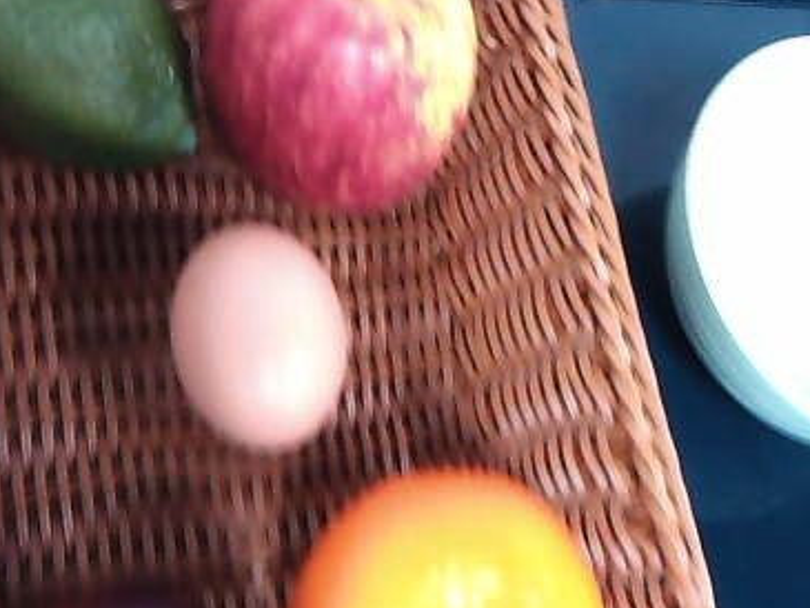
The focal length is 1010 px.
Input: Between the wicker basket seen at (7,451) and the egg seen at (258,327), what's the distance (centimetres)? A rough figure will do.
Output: Straight line: 7 centimetres.
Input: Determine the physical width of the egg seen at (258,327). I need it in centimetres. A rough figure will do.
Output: 4 centimetres or so.
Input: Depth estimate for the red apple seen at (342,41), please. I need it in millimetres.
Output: Its depth is about 243 millimetres.
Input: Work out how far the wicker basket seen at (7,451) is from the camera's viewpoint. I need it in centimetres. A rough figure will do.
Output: 26 centimetres from the camera.
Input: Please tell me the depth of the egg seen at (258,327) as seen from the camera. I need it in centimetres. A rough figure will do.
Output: 25 centimetres.
